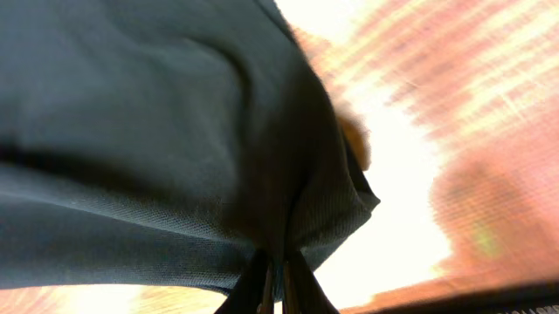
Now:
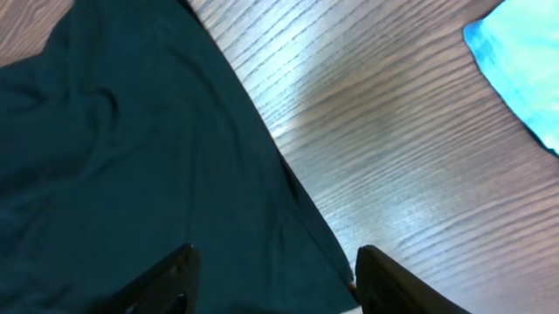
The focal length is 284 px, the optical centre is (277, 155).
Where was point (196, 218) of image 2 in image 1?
out of view
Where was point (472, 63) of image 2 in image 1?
out of view
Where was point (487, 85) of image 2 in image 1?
out of view
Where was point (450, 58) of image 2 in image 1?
out of view
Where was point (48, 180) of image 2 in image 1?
out of view
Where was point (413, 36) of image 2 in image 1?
out of view
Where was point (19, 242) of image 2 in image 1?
out of view
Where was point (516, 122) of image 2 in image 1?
out of view
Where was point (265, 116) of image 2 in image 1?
out of view
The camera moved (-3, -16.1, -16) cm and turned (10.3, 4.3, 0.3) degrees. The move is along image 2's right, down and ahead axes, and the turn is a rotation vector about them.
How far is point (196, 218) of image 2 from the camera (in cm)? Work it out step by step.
In image 1: out of view, so can't triangulate
Depth ≈ 30.5 cm
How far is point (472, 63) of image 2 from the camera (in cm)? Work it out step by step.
In image 1: out of view, so can't triangulate
Depth ≈ 22.2 cm
